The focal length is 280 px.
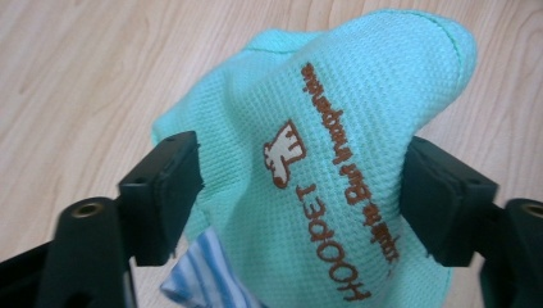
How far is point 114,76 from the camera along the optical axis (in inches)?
7.32

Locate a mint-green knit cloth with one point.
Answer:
(333, 159)

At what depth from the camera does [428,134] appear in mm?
153

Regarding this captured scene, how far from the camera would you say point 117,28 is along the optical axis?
0.638ft

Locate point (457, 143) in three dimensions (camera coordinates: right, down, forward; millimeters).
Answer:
(101, -6, 150)

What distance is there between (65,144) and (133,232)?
0.477ft

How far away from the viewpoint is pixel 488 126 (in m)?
0.150

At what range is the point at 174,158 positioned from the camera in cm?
8.3

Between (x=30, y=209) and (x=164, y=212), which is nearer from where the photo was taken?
(x=164, y=212)

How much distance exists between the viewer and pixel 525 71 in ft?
0.506

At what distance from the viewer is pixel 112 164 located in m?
0.172

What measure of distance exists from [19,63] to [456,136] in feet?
0.953

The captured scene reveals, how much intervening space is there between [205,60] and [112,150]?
0.269ft

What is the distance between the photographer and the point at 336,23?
173mm

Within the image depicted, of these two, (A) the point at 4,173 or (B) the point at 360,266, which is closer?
(B) the point at 360,266

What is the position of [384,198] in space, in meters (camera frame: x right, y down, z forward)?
(0.035, 0.014, 0.086)

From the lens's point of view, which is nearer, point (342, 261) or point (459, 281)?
point (342, 261)

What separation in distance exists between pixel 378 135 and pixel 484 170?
100 millimetres
